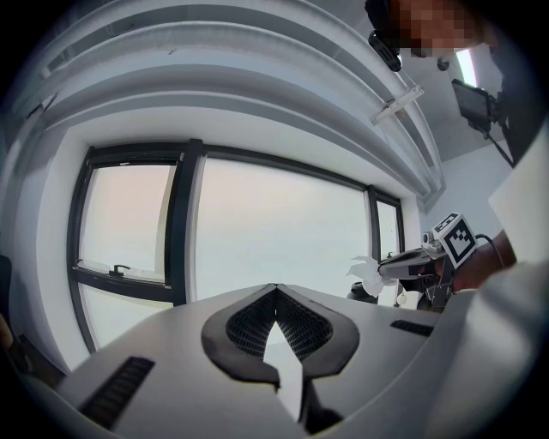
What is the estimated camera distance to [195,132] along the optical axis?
0.587m

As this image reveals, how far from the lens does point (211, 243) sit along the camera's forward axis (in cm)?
69.3

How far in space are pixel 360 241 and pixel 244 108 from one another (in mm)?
1406

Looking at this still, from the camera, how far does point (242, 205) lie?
30.94 inches

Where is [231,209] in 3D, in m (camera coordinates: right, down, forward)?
(-0.263, -0.064, 0.758)

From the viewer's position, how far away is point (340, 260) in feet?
3.301

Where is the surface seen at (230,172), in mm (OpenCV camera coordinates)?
(-288, -308, 788)

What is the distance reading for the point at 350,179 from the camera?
1.139 meters

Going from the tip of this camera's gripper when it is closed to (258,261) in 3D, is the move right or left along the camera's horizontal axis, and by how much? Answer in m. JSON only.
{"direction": "left", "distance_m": 0.107}

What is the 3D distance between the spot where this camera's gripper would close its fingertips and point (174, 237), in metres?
0.676

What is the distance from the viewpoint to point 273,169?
902 mm

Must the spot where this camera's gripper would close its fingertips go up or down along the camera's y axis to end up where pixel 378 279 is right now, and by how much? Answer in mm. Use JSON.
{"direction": "down", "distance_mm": 65}

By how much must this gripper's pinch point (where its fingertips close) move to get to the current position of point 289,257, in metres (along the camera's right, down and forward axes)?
(0.091, 0.198, 0.736)

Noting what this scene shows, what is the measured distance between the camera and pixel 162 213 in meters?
0.585

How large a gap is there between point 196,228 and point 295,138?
2.549 feet

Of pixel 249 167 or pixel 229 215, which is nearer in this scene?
pixel 229 215

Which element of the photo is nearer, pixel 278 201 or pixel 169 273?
pixel 169 273

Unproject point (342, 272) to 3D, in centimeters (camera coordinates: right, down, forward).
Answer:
(58.6, 45.1, 100.2)

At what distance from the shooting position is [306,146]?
748mm

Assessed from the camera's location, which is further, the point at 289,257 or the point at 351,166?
the point at 351,166

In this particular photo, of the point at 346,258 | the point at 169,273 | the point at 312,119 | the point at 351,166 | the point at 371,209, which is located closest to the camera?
the point at 169,273

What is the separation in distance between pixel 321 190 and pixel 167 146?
115.7cm

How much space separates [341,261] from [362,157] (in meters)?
0.862

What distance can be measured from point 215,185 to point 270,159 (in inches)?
16.00

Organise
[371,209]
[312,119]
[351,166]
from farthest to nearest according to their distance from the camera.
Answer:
[371,209]
[351,166]
[312,119]

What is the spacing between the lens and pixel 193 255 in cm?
64.1

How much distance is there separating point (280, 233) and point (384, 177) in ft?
3.907
